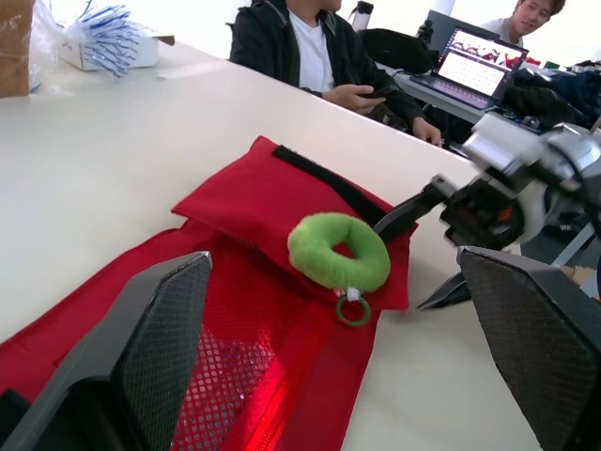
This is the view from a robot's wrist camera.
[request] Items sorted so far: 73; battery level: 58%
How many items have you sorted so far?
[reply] 73 items
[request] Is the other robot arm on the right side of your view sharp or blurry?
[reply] Somewhat blurry
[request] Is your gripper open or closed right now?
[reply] Open
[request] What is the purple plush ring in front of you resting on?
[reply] The plush ring is green, not purple, and it's resting on red fabric.
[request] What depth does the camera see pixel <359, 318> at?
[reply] 261 millimetres
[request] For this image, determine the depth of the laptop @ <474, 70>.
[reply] 1455 millimetres
